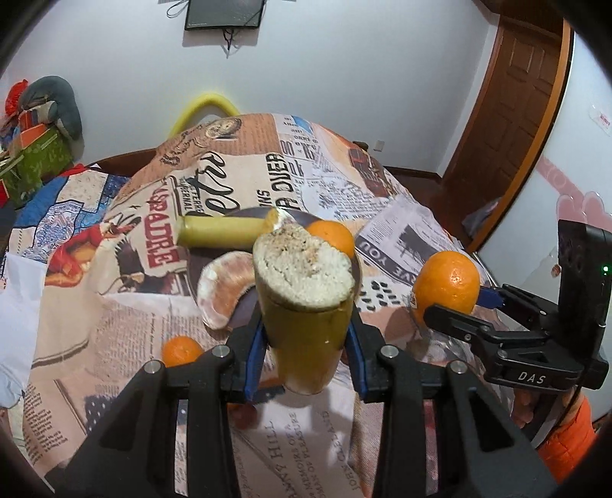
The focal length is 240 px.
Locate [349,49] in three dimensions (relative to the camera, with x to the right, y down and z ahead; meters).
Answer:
(0.259, -1.214, 1.056)

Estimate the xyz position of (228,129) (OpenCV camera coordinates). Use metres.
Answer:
(-0.188, -0.282, 0.493)

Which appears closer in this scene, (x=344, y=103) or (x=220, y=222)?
(x=220, y=222)

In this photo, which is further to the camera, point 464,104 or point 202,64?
point 464,104

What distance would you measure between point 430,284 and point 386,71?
5.536ft

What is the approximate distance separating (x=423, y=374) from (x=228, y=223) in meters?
0.232

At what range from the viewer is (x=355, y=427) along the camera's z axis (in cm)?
15.2

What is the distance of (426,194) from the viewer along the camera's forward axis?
6.203 ft

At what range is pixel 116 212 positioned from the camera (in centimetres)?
34.1

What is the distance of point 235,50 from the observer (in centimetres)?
90.2

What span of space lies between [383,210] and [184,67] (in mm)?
1299

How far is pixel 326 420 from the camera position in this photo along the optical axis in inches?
6.08

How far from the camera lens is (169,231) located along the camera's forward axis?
0.270 metres

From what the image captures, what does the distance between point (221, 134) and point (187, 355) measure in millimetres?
485

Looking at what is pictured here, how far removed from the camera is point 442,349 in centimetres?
21.7

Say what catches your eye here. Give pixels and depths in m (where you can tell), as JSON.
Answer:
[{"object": "newspaper-print cloth", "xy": [306, 440], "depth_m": 0.140}, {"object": "dark plate", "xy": [357, 268]}, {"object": "orange", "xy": [332, 237]}]

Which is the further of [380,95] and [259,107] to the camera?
[380,95]

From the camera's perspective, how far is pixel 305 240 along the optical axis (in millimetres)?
86
